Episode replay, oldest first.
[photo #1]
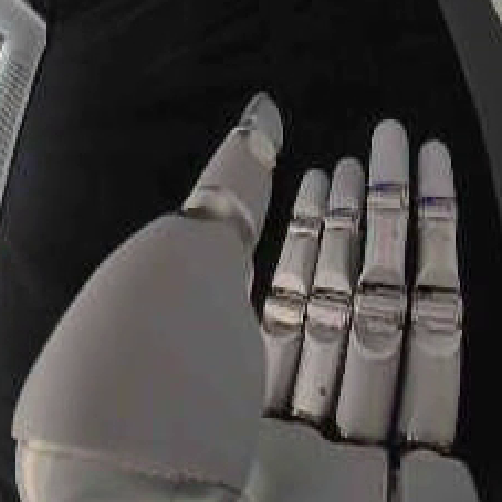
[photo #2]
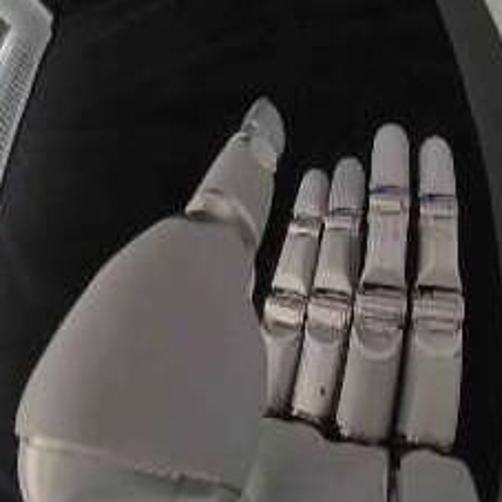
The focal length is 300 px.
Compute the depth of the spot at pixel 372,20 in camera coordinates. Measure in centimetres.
69.4
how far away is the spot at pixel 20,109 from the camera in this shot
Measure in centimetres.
119.4
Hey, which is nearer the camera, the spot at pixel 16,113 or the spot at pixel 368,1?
spot at pixel 368,1
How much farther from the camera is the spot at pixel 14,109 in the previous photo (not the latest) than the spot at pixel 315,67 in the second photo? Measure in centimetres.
45.5
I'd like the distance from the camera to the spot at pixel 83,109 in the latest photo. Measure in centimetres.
99.4
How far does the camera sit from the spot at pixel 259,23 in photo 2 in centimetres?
80.8
